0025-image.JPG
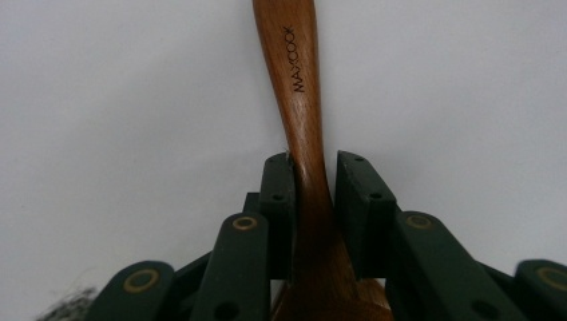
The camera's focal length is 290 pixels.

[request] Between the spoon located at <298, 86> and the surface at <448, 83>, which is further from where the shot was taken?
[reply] the surface at <448, 83>
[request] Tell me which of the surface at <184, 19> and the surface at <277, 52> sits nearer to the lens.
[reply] the surface at <277, 52>
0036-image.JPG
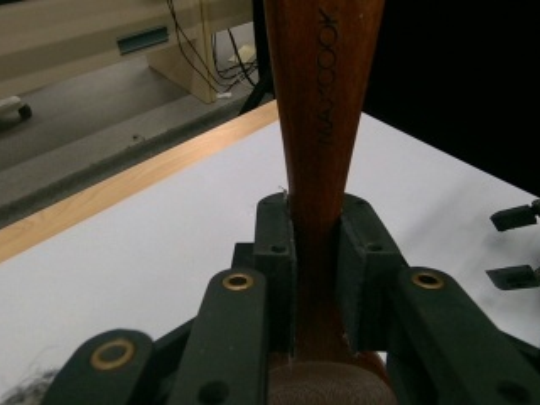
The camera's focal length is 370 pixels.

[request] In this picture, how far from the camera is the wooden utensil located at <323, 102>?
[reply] 7.2 centimeters
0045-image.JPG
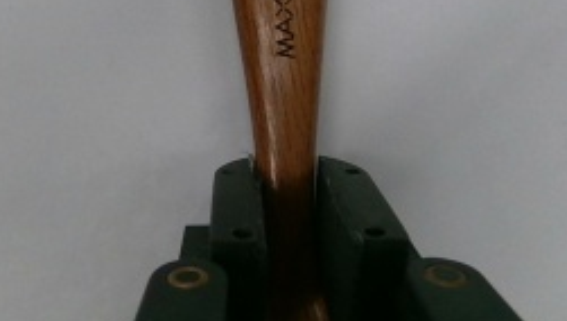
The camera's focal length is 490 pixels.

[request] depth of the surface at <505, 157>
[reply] 11.7 centimeters
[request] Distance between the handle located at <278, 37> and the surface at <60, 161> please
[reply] 5.8 centimeters
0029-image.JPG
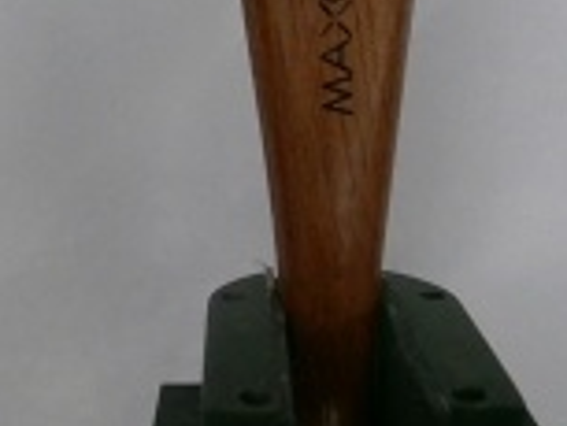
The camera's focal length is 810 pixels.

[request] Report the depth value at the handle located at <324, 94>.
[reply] 9.1 centimeters
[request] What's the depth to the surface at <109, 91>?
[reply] 15.2 centimeters
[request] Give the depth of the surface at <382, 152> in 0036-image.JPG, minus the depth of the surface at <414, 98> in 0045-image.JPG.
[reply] 43.0 centimeters
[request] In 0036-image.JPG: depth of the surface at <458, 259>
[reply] 41.0 centimeters
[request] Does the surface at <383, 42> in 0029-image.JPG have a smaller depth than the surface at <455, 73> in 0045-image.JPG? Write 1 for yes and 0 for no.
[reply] 1
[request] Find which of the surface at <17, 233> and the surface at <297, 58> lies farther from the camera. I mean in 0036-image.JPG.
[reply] the surface at <17, 233>
